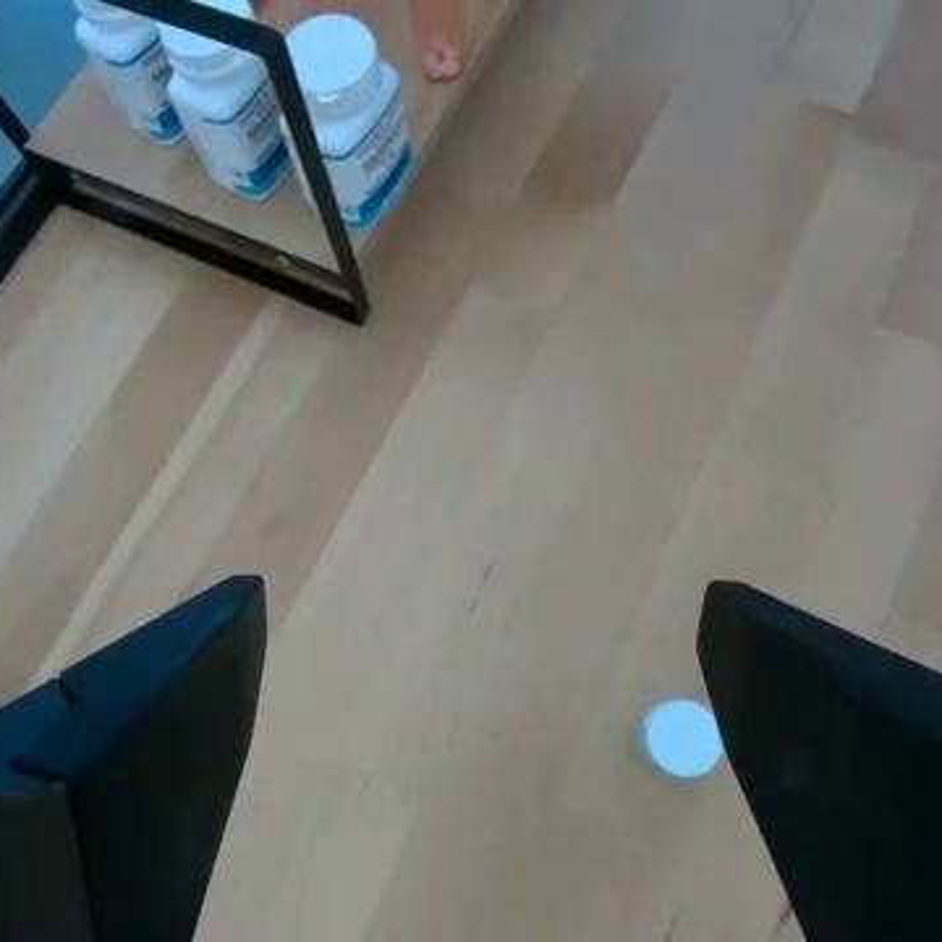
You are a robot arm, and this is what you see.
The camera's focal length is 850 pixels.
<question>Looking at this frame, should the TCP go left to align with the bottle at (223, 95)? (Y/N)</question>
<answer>Y</answer>
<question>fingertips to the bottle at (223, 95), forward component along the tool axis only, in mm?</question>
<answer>Roughly 291 mm</answer>
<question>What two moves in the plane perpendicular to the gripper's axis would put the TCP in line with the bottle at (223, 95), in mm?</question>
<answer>Left: 89 mm and up: 86 mm</answer>
